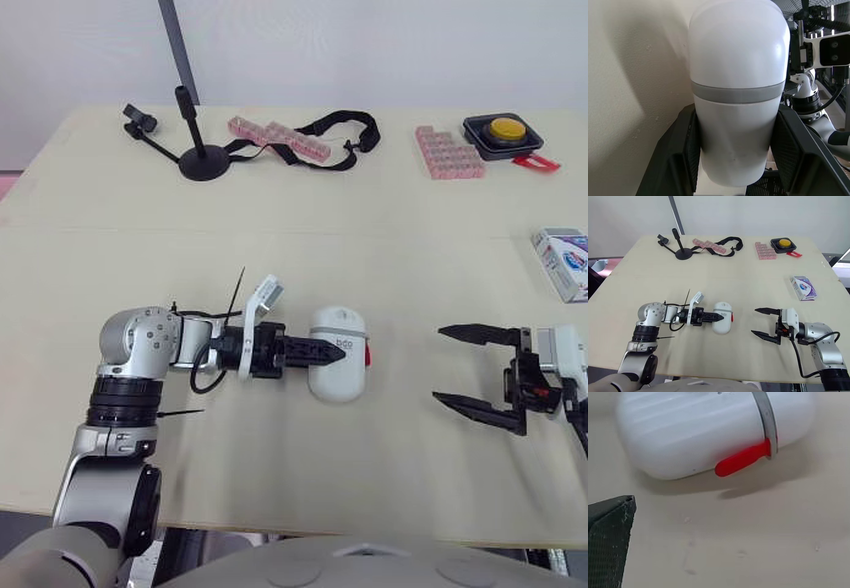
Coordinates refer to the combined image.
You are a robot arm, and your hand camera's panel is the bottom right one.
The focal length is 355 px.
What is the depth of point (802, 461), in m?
0.212
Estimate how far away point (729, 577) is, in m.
0.149
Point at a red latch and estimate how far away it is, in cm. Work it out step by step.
Pixel: (744, 455)
Endpoints: (715, 472), (770, 445)
Span in the image = sqrt((770 - 715)^2 + (472 - 445)^2) = 61 px
Physical span: about 3.2 cm
Distance = focal length * physical span / span in the image = 355 * 3.2 / 61 = 18.6 cm
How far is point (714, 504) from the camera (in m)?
0.185
